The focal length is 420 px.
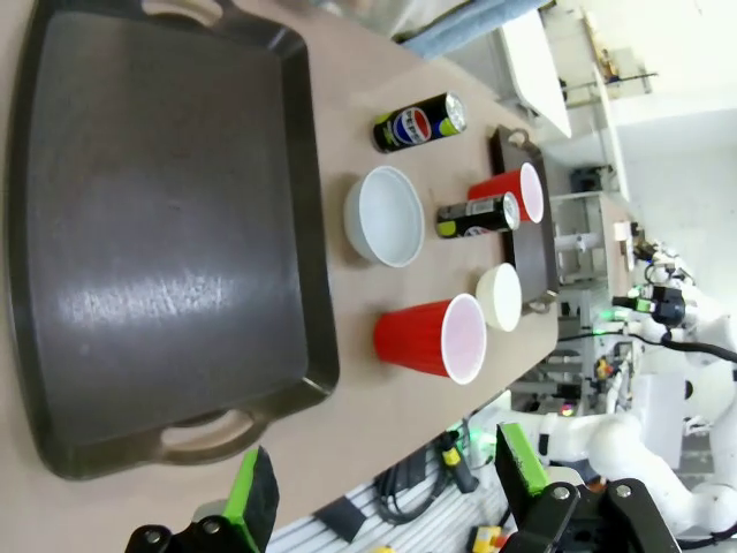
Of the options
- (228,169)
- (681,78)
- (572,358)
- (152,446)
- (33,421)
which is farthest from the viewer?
(681,78)

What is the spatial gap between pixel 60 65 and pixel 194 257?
20.3 cm

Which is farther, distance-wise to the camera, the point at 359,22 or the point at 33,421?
the point at 359,22

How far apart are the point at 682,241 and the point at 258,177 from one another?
14.862 ft

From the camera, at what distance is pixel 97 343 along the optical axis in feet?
0.87

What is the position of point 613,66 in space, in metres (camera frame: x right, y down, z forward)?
(2.724, -2.358, 3.479)

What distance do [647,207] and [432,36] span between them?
416.2 cm

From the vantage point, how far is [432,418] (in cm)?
58.5

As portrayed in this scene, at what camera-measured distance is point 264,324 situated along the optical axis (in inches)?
15.04

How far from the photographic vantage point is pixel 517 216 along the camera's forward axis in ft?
1.78

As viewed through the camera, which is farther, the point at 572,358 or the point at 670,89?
the point at 670,89

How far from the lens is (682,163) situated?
3.20 m

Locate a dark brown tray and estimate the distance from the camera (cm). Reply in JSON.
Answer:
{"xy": [162, 230], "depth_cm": 31.1}

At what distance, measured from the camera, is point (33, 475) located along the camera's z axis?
0.689ft

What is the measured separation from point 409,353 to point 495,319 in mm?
272

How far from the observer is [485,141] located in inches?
29.63

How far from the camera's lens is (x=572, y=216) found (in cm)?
305.5

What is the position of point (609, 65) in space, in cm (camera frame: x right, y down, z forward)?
(268.7, -237.1, 349.2)
